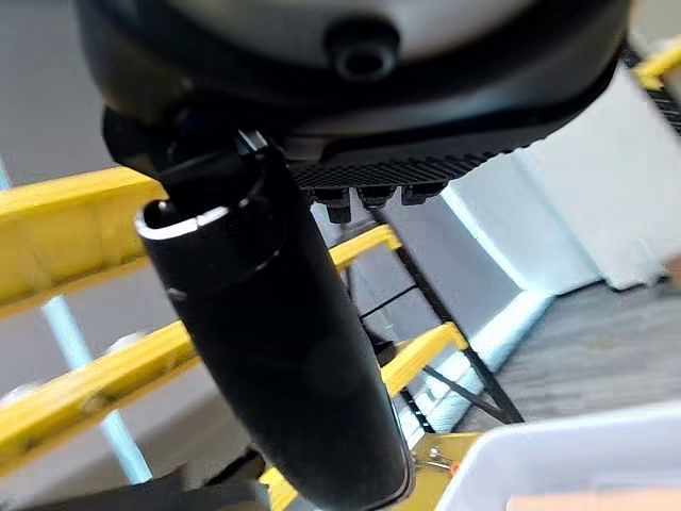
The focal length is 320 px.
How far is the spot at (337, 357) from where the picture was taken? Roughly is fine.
7 centimeters
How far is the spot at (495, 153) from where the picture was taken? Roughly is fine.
7 centimeters
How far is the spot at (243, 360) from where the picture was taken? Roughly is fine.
7 centimeters
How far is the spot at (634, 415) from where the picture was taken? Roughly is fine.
39 centimeters
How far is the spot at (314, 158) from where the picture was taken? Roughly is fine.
6 centimeters
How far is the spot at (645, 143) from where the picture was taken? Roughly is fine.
137 centimeters
